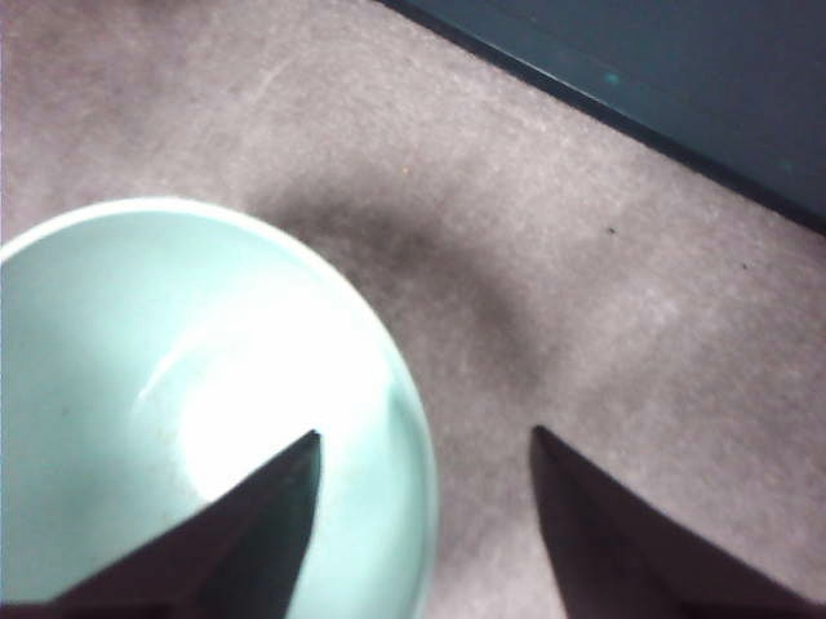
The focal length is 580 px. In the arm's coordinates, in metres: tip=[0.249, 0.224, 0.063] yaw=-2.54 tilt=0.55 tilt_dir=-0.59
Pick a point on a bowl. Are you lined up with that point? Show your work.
Bowl: pixel (178, 338)
Going straight down, the gripper lands at: (427, 447)
Gap right in the image: about -0.075 m
Gap up in the image: about 0.025 m
Image right, in the arm's axes = (cos(yaw), sin(yaw)) = (cos(-2.54), sin(-2.54)) = (-0.824, -0.566)
Image up, in the arm's axes = (-sin(yaw), cos(yaw)) = (0.566, -0.824)
Move = gap right * image right + gap up * image up = -0.075 * (-0.824, -0.566) + 0.025 * (0.566, -0.824) = (0.076, 0.022) m
New position = tip + move = (0.249, 0.224) + (0.076, 0.022) = (0.325, 0.246) m
Distance to move = sqrt(0.076^2 + 0.022^2) = 0.079 m
Lined up (within 0.02 m)? 0.079 >= 0.02, so no
